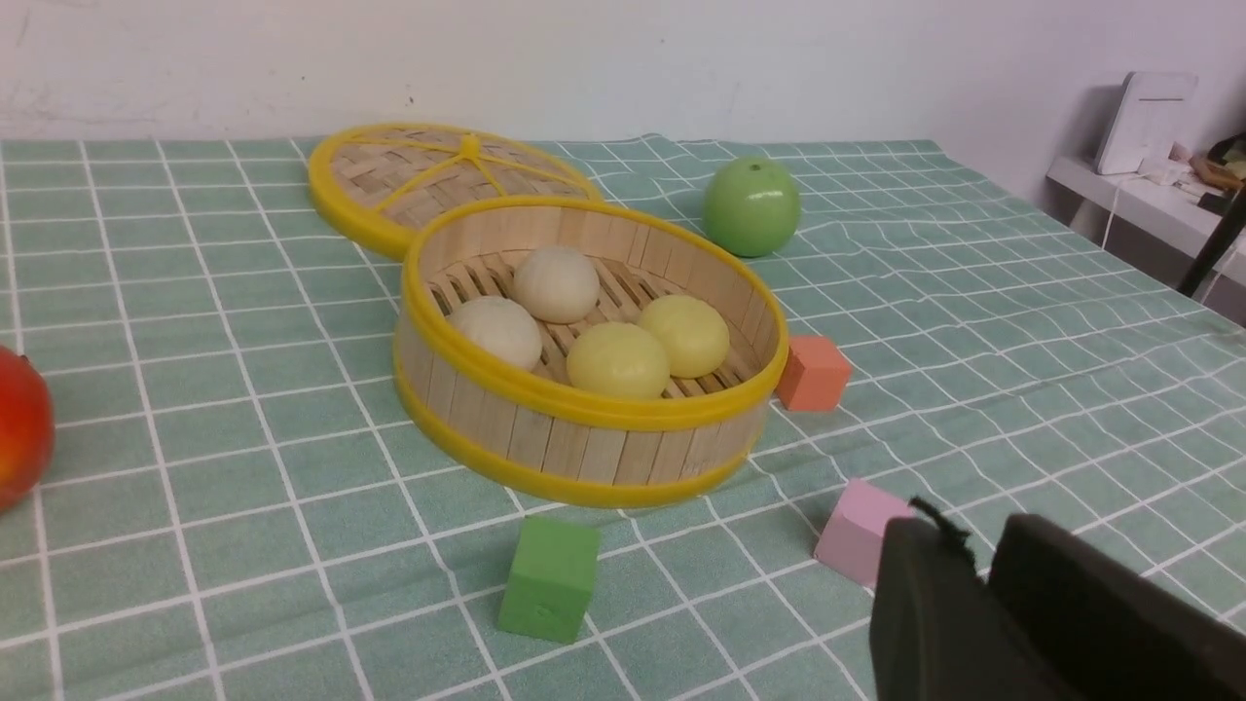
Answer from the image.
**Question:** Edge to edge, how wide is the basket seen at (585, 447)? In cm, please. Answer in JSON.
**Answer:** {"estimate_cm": 19.9}

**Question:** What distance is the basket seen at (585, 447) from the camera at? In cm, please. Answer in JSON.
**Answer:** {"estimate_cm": 42.6}

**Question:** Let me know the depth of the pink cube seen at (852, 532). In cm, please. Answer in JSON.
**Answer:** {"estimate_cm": 42.7}

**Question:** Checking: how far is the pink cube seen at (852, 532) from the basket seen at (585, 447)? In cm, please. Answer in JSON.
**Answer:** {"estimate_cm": 13.6}

